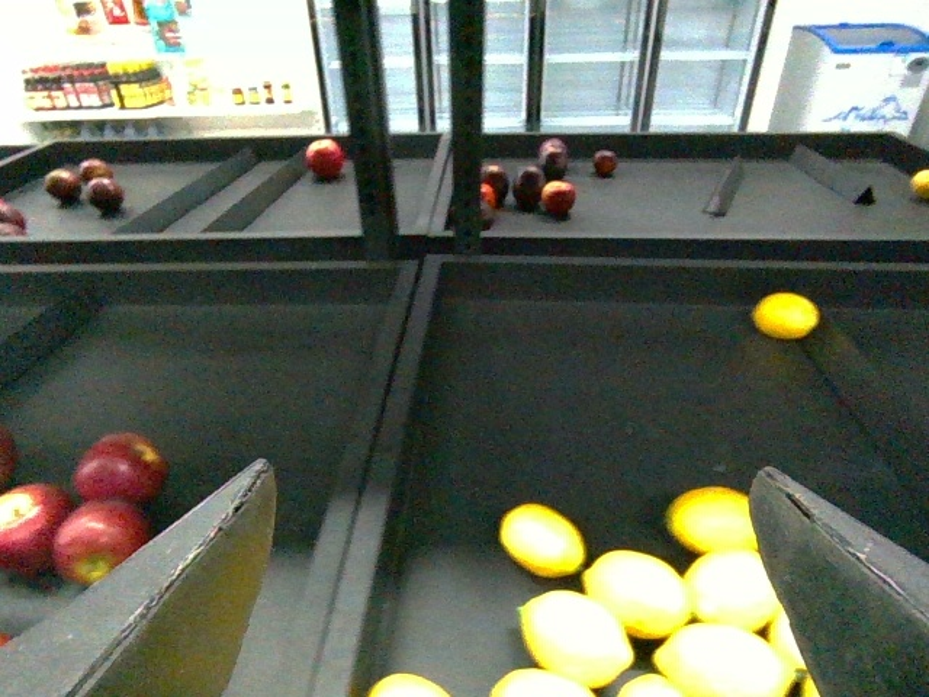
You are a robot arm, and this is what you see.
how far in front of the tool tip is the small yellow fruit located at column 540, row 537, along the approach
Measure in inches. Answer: 11.3
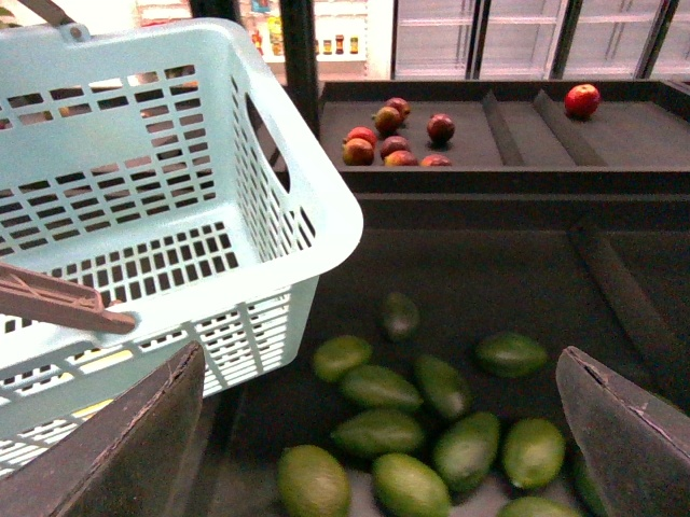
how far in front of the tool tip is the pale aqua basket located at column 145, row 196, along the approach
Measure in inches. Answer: 13.0
